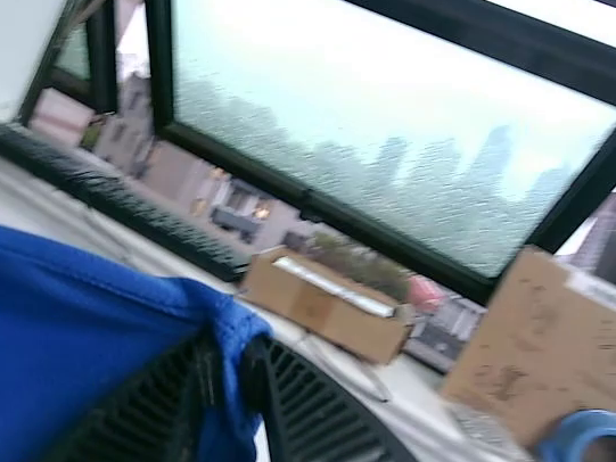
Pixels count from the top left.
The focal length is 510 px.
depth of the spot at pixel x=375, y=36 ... 0.76 metres
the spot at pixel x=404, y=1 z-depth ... 0.70 metres
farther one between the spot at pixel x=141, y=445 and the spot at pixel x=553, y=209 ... the spot at pixel x=553, y=209
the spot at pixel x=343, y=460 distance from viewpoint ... 0.08 metres
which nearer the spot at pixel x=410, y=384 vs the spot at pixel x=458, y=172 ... the spot at pixel x=410, y=384
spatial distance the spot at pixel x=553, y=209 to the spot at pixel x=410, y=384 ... 0.33 metres
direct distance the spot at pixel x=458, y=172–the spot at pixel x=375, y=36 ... 0.23 metres
